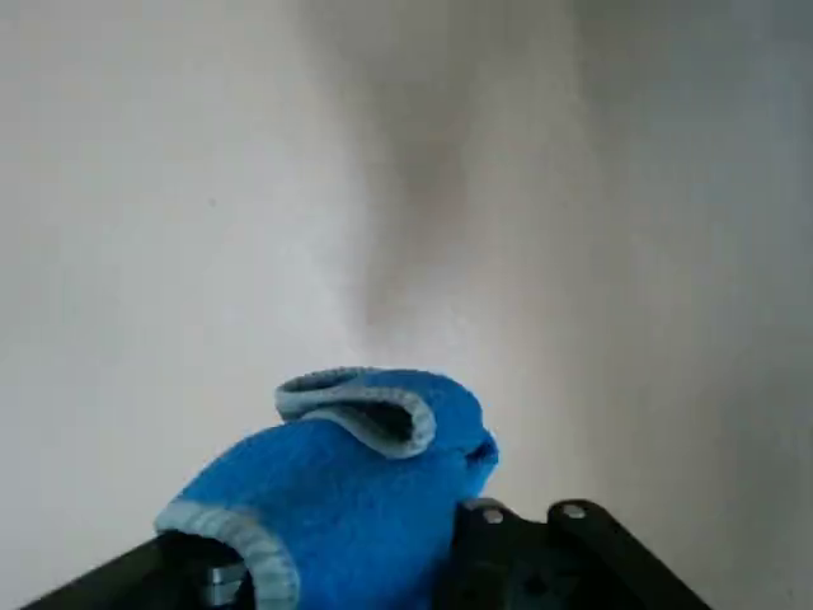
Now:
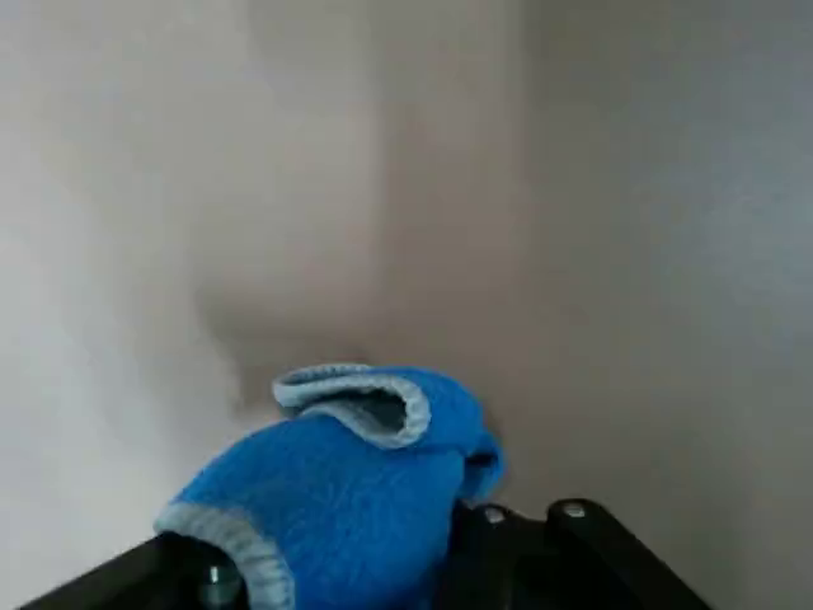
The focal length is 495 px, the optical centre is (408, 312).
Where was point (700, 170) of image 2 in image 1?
[710, 118]
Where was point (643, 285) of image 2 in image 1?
[688, 186]
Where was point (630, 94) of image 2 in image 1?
[666, 88]
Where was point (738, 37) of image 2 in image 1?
[719, 46]
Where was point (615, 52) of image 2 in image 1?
[654, 69]
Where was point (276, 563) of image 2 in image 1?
moved
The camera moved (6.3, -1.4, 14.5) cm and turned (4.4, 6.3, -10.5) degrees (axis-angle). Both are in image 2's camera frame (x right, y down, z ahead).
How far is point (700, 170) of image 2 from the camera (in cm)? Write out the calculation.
Same point in image 1: (710, 118)
Lens distortion: small
With the camera's turn undone = (710, 118) rotated by (-4.4, -6.3, 10.5) degrees = (658, 219)
Parallax in y = 219 - 170 = 49 px
Pixels from centre = 219 - 312 = -93 px
Depth = (focal length * move down - pixels from centre * move ahead) / parallax = (495 * (-1.4) - (-93) * 14.5) / 49 = (-693 - (-1348.5)) / 49 = 655.5 / 49 = 13.4 cm
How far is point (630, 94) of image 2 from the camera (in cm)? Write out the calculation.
Same point in image 1: (666, 88)
Lens distortion: small
With the camera's turn undone = (666, 88) rotated by (-4.4, -6.3, 10.5) degrees = (624, 184)
Parallax in y = 184 - 94 = 90 px
Pixels from centre = 184 - 312 = -128 px
Depth = (focal length * move down - pixels from centre * move ahead) / parallax = (495 * (-1.4) - (-128) * 14.5) / 90 = (-693 - (-1856)) / 90 = 1163 / 90 = 12.9 cm
